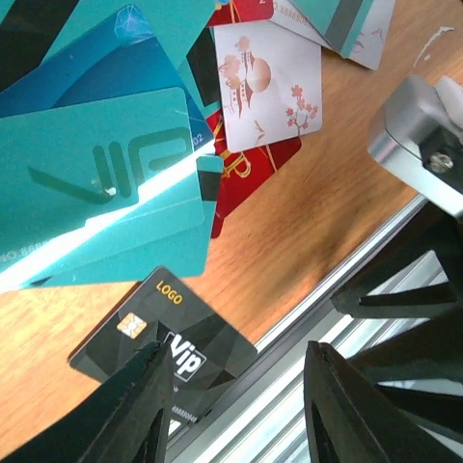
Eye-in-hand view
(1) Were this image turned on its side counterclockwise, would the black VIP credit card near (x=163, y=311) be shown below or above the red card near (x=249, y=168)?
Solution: Below
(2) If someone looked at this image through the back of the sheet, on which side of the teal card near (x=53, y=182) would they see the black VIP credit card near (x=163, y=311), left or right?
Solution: Left
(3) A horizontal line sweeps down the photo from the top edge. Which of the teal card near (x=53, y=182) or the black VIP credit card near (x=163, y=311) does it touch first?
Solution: The teal card
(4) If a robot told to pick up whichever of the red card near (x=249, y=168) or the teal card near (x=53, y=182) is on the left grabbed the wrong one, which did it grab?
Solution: The red card
